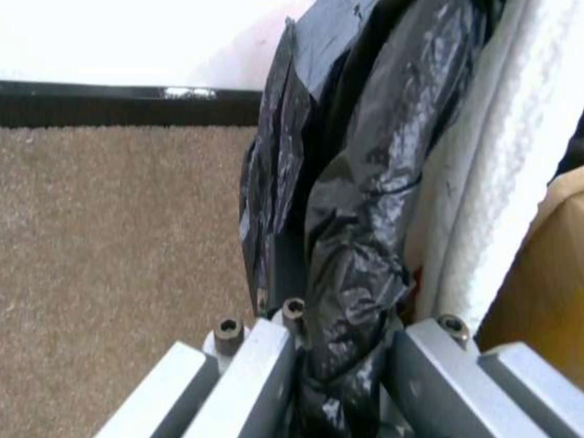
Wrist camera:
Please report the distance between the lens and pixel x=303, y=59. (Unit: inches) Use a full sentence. Looking through the camera, pixel x=303, y=59 is about 4.5in away.
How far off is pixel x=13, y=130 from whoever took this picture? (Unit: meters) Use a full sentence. Pixel x=13, y=130 is at a depth of 0.333m.
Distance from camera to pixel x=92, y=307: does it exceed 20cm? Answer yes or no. yes
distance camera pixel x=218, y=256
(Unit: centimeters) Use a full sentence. From the lens, pixel x=218, y=256 is about 40.4cm away.
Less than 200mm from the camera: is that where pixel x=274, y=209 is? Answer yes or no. yes
